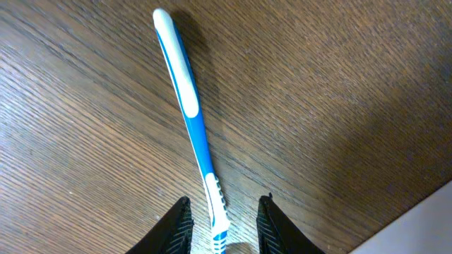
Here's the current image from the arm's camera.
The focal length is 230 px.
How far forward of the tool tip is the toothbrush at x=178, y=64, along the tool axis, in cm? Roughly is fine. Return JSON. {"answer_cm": 3}
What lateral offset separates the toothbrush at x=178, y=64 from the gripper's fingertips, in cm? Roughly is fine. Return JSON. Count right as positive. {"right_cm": -2}
